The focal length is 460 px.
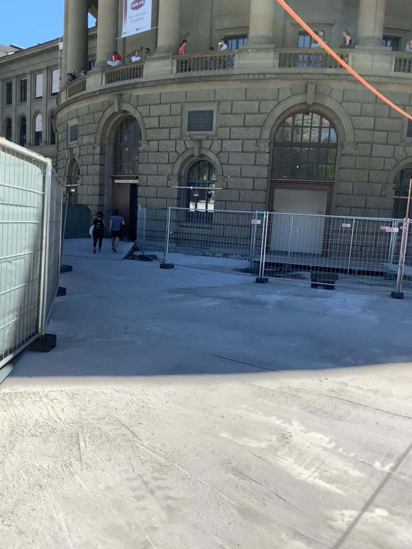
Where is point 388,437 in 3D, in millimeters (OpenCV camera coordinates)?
(1332, 1208, 3344)

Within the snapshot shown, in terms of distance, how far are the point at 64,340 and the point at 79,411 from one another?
1592 millimetres

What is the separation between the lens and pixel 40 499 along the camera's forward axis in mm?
2303

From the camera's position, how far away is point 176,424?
3277 millimetres

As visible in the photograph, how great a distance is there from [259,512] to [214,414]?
118 cm

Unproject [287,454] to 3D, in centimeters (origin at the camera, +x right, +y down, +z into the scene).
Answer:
(53, 119, 297)

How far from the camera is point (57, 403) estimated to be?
347cm

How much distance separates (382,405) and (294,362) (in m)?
1.16

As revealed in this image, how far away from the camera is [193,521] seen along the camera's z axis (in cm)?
226

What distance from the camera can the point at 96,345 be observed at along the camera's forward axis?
4.81 metres

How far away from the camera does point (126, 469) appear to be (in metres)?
2.64

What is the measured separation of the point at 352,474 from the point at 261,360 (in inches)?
84.9

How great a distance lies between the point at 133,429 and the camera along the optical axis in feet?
10.3

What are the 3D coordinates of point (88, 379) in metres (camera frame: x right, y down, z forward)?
(-1.06, 0.95, 4.05)

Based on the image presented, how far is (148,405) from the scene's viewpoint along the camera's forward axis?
11.8 ft

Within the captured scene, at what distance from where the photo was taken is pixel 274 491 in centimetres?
256
